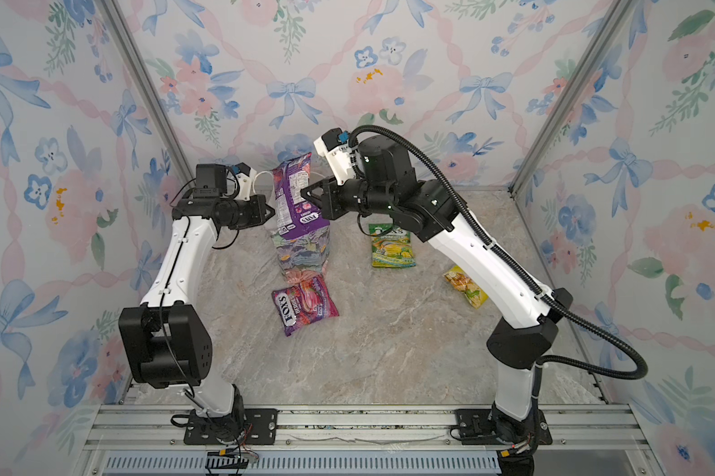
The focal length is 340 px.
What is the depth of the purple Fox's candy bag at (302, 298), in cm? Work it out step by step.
True size ≈ 14.2 cm
Endpoints: (277, 307), (326, 288)
Apparent size = √((326 − 277)² + (307 − 288)²) = 53 px
Depth = focal length × true size / apparent size = 340 × 14.2 / 53 = 91.1 cm
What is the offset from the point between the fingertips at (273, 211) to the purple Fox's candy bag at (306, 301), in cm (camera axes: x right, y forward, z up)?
7.8, 6.3, -24.2
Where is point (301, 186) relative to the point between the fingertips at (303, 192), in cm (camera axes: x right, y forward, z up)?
-0.4, -0.1, 1.1
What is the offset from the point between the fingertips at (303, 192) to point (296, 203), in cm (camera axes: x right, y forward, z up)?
-1.6, 1.8, -2.2
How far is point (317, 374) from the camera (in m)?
0.832
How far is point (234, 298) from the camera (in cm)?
95.7
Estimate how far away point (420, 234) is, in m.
0.500
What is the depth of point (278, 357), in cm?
85.4
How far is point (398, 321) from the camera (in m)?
0.917
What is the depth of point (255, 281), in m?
0.993
